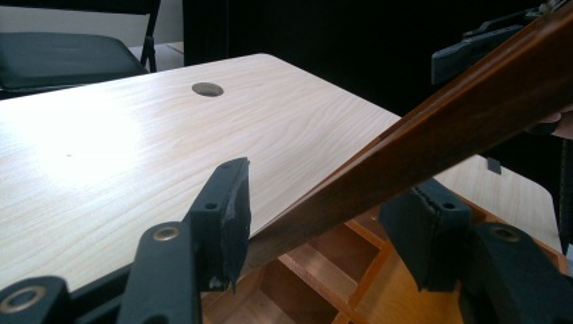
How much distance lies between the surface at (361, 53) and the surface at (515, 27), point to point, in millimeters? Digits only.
837
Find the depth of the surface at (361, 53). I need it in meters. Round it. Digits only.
1.04
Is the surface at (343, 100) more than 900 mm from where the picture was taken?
No.
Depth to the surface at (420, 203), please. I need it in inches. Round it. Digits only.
3
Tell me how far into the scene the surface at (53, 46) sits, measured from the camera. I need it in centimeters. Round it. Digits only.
94
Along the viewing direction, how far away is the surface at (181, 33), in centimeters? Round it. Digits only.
201
